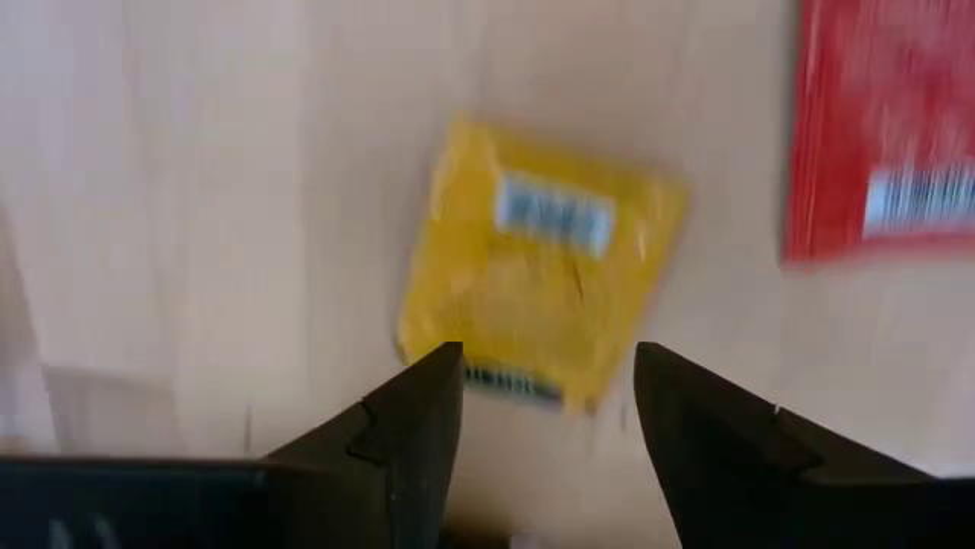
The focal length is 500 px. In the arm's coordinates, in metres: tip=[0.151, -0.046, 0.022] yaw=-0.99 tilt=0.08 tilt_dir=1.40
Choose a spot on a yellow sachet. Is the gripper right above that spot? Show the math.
Yellow sachet: pixel (533, 282)
Spot straight below the gripper: (534, 307)
Offset right in the image ≈ -0.001 m
Offset up in the image ≈ 0.008 m
Image right, in the arm's axes = (cos(yaw), sin(yaw)) = (cos(-0.99), sin(-0.99)) = (0.549, -0.836)
Image up, in the arm's axes = (-sin(yaw), cos(yaw)) = (0.836, 0.549)
Move = offset right × image right + offset up × image up = -0.001 × (0.549, -0.836) + 0.008 × (0.836, 0.549) = (0.006, 0.005) m
New position = tip + move = (0.151, -0.046) + (0.006, 0.005) = (0.157, -0.041) m
Length of the move = √(0.006² + 0.005²) = 0.008 m
Lined up (within 0.02 m)? 0.008 < 0.02, so yes
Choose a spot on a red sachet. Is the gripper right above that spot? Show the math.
Red sachet: pixel (891, 122)
Spot straight below the gripper: (534, 307)
Offset right in the image ≈ 0.089 m
Offset up in the image ≈ 0.052 m
Image right, in the arm's axes = (cos(yaw), sin(yaw)) = (cos(-0.99), sin(-0.99)) = (0.549, -0.836)
Image up, in the arm's axes = (-sin(yaw), cos(yaw)) = (0.836, 0.549)
Move = offset right × image right + offset up × image up = 0.089 × (0.549, -0.836) + 0.052 × (0.836, 0.549) = (0.092, -0.046) m
New position = tip + move = (0.151, -0.046) + (0.092, -0.046) = (0.243, -0.092) m
Length of the move = √(0.092² + (-0.046)²) = 0.103 m
Lined up (within 0.02 m)? 0.103 ≥ 0.02, so no
